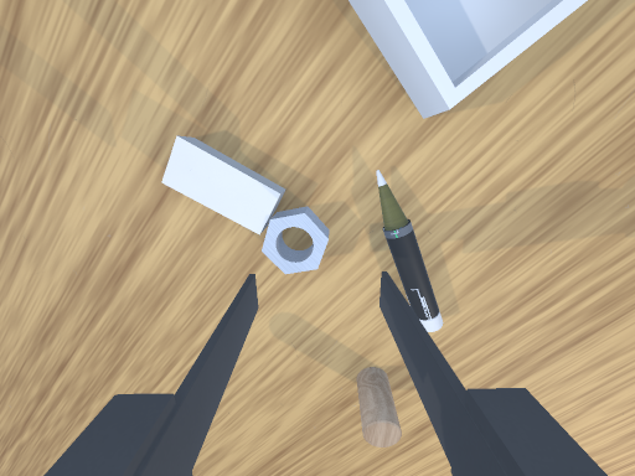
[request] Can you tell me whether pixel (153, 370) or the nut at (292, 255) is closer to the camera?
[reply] The nut at (292, 255), by the look of it.
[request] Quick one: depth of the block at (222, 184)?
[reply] 0.147 metres from the camera.
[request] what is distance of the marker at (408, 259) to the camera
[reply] Somewhere near 0.158 metres.
